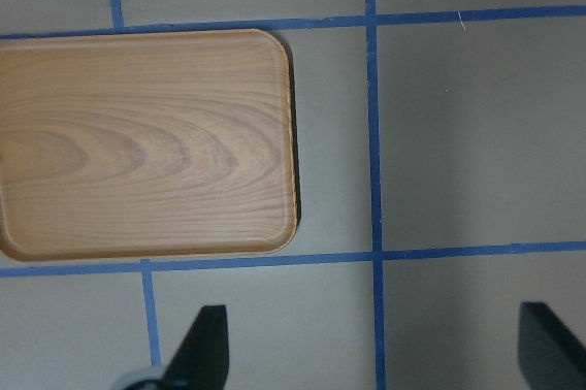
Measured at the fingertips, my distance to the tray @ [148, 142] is thirty-eight centimetres.
